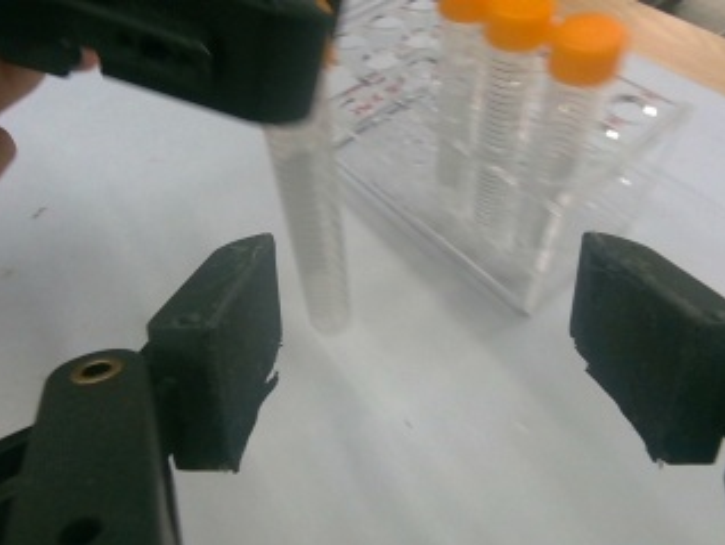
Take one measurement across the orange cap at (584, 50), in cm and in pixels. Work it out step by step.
Real span ≈ 1.8 cm
Opposite edges: (552, 50), (623, 50)
Span in pixels = 623 - 552 = 71 px
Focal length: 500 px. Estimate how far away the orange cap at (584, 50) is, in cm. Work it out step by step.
Distance = focal length × real span / span in pixels = 500 × 1.8 / 71 = 12.7 cm
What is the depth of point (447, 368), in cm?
21.1
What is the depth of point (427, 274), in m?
0.239
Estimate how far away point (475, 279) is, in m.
0.236
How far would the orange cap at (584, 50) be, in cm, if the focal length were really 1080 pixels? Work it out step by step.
Distance = focal length × real span / span in pixels = 1080 × 1.8 / 71 = 27.4 cm
